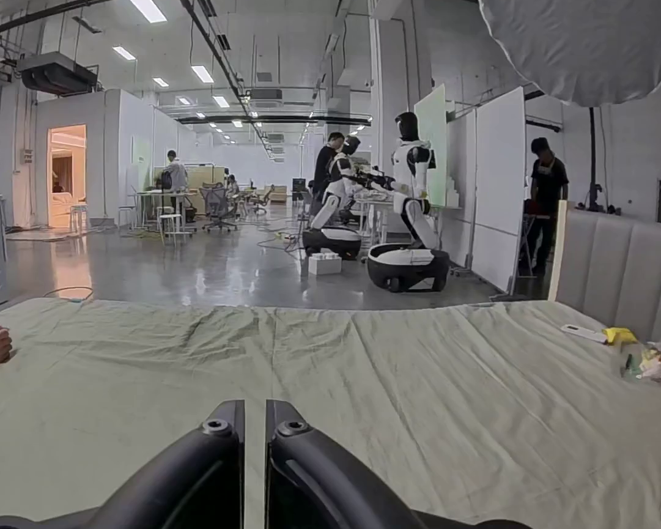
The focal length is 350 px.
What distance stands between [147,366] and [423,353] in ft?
2.05

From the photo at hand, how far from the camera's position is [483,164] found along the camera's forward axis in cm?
329.6

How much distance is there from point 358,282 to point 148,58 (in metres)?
6.76

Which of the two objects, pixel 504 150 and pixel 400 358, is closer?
pixel 400 358

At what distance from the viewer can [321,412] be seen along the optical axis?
0.56 meters

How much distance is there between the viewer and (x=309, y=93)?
711.7 centimetres

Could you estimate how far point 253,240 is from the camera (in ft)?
17.47

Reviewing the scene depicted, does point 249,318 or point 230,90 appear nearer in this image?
point 249,318

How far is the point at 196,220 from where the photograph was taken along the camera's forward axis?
617.2 cm

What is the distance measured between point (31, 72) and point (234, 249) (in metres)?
5.23

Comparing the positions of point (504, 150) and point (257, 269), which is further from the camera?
point (257, 269)

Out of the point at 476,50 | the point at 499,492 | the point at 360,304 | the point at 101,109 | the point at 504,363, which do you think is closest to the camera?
the point at 499,492

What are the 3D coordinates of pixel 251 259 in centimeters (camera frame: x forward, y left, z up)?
(414.5, 95.9, 5.8)

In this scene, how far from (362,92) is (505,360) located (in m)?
7.32

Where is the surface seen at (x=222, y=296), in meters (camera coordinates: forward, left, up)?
(2.839, 0.902, -0.275)

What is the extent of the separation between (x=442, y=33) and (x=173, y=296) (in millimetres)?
6777

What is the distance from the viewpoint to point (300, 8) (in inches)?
221.94

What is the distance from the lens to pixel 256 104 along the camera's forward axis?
688.8cm

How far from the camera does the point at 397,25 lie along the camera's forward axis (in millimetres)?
5411

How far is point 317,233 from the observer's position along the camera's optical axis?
4131 mm

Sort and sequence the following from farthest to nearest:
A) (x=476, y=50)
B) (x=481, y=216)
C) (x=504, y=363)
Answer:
(x=476, y=50), (x=481, y=216), (x=504, y=363)

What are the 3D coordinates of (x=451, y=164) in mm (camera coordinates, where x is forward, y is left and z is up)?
(4149, -1554, 1220)

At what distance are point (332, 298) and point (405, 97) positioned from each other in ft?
14.79
